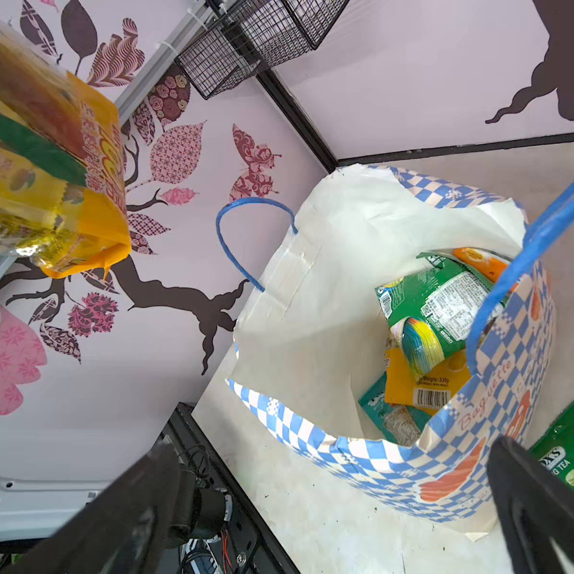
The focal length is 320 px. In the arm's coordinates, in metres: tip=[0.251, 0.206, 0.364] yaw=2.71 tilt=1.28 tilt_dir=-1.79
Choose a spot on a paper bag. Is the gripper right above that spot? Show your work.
Paper bag: at (382, 457)
Going straight down, the gripper lands at: (543, 558)
Gap right in the picture ≈ -0.034 m
Gap up in the picture ≈ 0.028 m
Picture right, in the arm's axes = (cos(yaw), sin(yaw)) = (cos(2.71), sin(2.71)) = (-0.908, 0.418)
Picture up, in the arm's axes = (-sin(yaw), cos(yaw)) = (-0.418, -0.908)
Move = gap right · picture right + gap up · picture up = -0.034 · (-0.908, 0.418) + 0.028 · (-0.418, -0.908) = (0.019, -0.040) m
Goal = tip + move = (0.251, 0.206) + (0.019, -0.040) = (0.270, 0.166) m
Distance to move = √(0.019² + (-0.040)²) = 0.044 m
Lined up (within 0.02 m)? 0.044 ≥ 0.02, so no
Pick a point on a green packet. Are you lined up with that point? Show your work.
Green packet: at (433, 303)
Going straight down, the gripper lands at: (543, 558)
Gap right in the picture ≈ -0.013 m
Gap up in the picture ≈ 0.207 m
Picture right, in the arm's axes = (cos(yaw), sin(yaw)) = (cos(2.71), sin(2.71)) = (-0.908, 0.418)
Picture up, in the arm's axes = (-sin(yaw), cos(yaw)) = (-0.418, -0.908)
Move = gap right · picture right + gap up · picture up = -0.013 · (-0.908, 0.418) + 0.207 · (-0.418, -0.908) = (-0.075, -0.193) m
Goal = tip + move = (0.251, 0.206) + (-0.075, -0.193) = (0.176, 0.013) m
Distance to move = √((-0.075)² + (-0.193)²) = 0.207 m
Lined up (within 0.02 m)? 0.207 ≥ 0.02, so no
